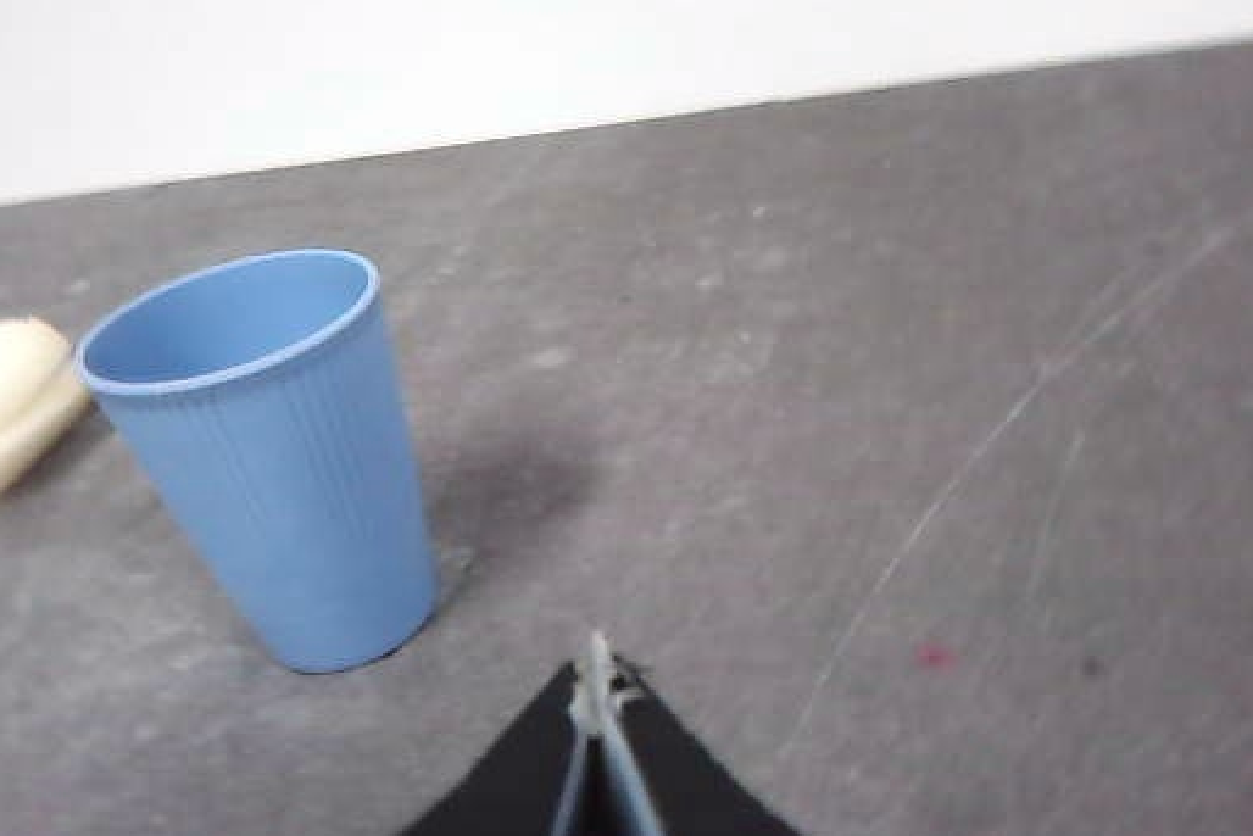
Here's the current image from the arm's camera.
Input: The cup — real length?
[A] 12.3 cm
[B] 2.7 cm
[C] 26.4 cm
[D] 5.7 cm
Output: A
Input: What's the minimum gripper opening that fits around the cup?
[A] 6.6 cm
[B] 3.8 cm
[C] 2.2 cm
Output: A
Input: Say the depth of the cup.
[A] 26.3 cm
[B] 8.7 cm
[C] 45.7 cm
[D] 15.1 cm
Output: A
